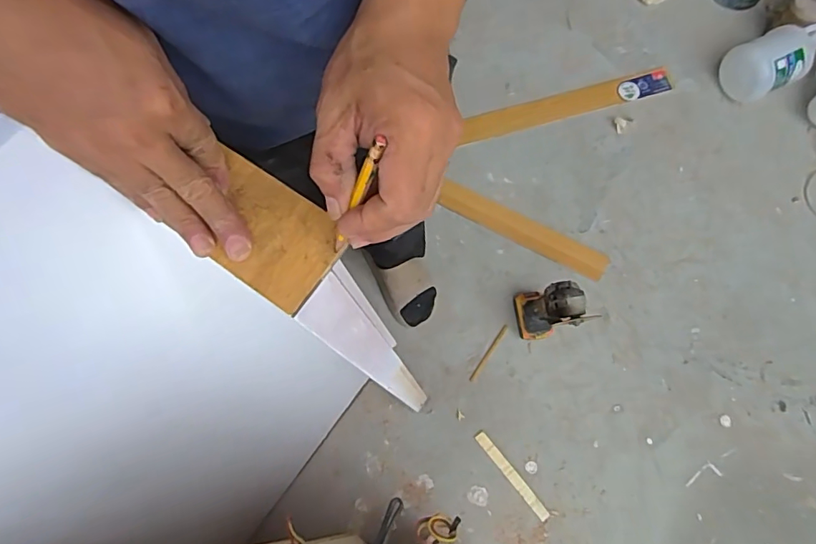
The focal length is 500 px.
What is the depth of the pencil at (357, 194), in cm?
29.9
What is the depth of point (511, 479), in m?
1.143
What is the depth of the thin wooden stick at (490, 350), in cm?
123.0
